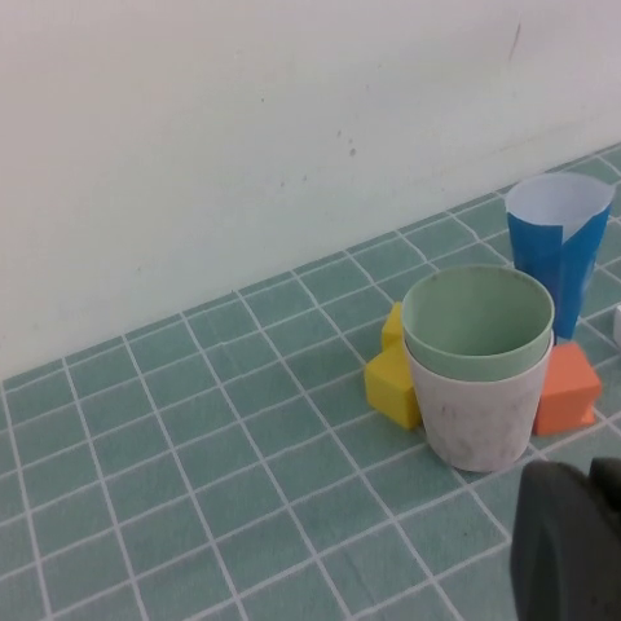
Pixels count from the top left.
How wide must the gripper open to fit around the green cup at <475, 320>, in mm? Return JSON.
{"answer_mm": 78}
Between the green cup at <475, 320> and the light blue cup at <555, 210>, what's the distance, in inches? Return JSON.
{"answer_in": 3.1}
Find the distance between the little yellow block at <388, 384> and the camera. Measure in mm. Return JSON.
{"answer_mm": 499}
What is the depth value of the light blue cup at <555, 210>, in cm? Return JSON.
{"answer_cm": 46.4}
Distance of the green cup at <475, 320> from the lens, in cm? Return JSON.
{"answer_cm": 46.9}
